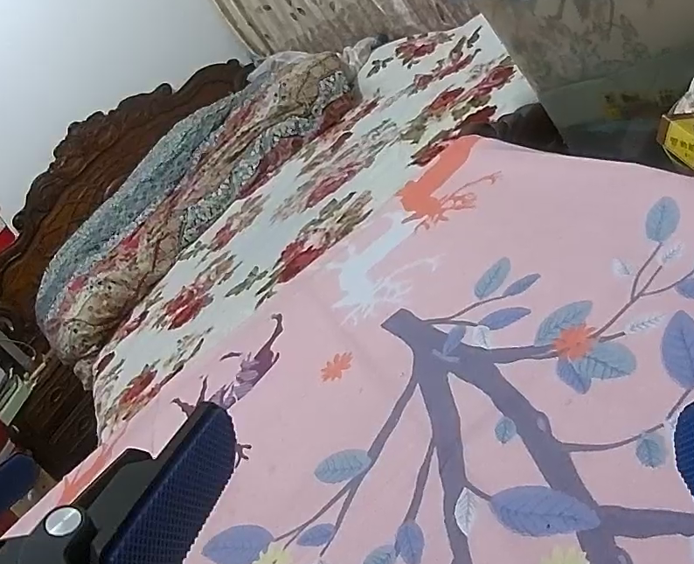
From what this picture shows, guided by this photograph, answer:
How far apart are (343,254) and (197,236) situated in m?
1.098

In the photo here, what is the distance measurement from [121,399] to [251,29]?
2.078 meters

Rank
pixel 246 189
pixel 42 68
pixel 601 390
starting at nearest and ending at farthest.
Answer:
1. pixel 601 390
2. pixel 246 189
3. pixel 42 68

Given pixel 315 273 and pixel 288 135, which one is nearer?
pixel 315 273

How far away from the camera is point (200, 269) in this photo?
53.36 inches

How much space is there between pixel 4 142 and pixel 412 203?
2.368 m

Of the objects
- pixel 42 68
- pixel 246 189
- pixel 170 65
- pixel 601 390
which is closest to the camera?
pixel 601 390

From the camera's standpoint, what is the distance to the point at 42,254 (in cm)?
222.6

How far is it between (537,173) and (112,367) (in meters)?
1.113

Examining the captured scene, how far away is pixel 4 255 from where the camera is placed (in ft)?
7.086

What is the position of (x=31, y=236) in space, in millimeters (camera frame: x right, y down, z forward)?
(-1492, -191, 2208)

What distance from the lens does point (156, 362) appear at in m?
1.020

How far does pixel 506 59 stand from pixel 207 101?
1819 mm

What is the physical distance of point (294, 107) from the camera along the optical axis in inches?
68.18

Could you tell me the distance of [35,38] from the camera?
213.0cm

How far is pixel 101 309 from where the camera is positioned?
4.910 feet

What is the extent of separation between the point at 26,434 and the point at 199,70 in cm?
186.4

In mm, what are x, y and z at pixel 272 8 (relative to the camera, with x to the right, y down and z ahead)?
(-381, -1209, 2193)

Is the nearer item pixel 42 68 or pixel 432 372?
pixel 432 372

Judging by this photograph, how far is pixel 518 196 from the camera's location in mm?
474

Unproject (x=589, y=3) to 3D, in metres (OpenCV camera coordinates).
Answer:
(0.278, -0.339, 0.538)

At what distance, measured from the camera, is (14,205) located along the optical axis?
7.200 ft
